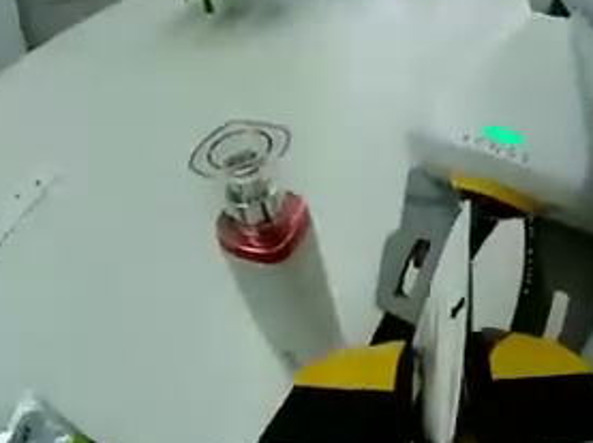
From the camera's viewpoint, the farther of the pump bottle near (266, 255) and pixel (332, 142) is pixel (332, 142).
Between pixel (315, 161) and pixel (236, 394), the one more in the foreground is pixel (236, 394).
Looking through the camera, pixel (322, 292) is about 24 cm away.
The depth at pixel (551, 178) is 9 cm.
Looking through the camera, pixel (375, 275) is about 34 cm away.
distance from the pump bottle near (266, 255) to pixel (332, 142) is roughly 30 cm
